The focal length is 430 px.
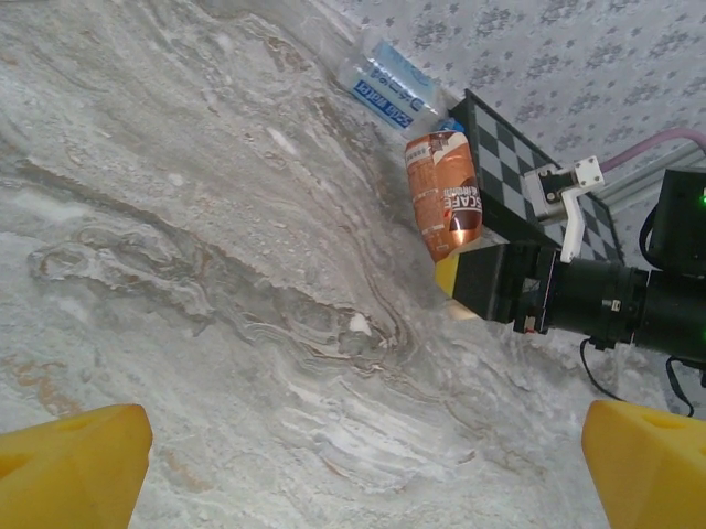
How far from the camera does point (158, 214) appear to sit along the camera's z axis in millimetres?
292

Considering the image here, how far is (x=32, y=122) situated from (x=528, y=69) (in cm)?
64.2

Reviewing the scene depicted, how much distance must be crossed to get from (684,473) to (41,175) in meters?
0.319

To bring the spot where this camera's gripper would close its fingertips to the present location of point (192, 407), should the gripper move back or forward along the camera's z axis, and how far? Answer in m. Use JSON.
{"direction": "forward", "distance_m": 0.163}

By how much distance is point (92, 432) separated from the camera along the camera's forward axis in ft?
0.249

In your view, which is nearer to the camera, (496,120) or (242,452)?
(242,452)

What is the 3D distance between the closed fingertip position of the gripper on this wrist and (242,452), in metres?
0.200

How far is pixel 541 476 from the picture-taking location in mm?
415

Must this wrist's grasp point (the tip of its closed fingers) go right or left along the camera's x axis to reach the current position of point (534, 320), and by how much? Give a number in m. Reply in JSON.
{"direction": "right", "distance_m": 0.125}

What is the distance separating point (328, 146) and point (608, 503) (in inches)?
15.31

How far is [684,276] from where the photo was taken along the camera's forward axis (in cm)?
27.7

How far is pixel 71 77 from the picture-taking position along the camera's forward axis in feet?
0.967

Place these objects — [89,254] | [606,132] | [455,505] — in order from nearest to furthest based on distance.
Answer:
[89,254]
[455,505]
[606,132]

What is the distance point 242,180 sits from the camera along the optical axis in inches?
13.66

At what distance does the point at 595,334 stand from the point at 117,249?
0.325m

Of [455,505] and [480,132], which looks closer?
[455,505]

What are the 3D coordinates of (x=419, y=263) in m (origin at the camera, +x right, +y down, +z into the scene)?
(0.062, -0.001, 0.437)

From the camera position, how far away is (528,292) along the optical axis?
307 mm

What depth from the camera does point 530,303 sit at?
1.012 ft

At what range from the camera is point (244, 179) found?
348mm

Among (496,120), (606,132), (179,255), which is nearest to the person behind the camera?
(179,255)

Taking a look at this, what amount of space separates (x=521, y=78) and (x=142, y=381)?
2.204 feet

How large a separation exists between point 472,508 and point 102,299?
317mm

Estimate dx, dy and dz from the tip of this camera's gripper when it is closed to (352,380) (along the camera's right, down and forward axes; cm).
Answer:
(-0.6, 5.3, 23.8)

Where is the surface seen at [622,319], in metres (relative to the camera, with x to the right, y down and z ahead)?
(0.178, 0.036, 0.289)

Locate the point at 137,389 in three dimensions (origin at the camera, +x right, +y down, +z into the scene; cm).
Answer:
(-12.4, 7.0, 24.2)

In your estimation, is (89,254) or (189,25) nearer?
(89,254)
